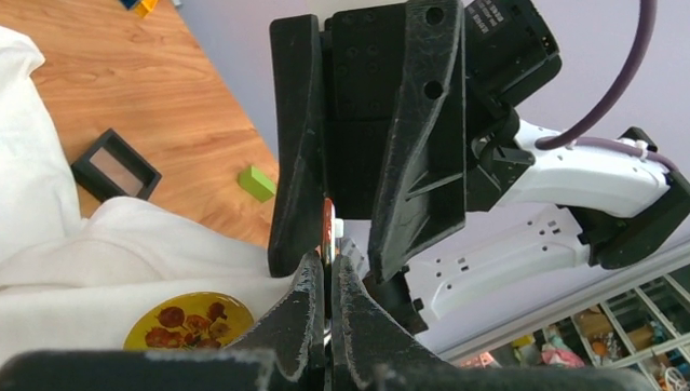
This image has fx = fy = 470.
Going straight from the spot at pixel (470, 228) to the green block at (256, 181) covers 403 millimeters.
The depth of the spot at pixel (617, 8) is 706 millimeters.
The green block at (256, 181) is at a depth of 653 millimeters.
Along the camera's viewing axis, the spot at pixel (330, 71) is 224 millimeters out.
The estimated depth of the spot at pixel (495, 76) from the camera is 276 millimeters.
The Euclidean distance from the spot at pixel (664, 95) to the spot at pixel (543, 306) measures 392 millimeters.
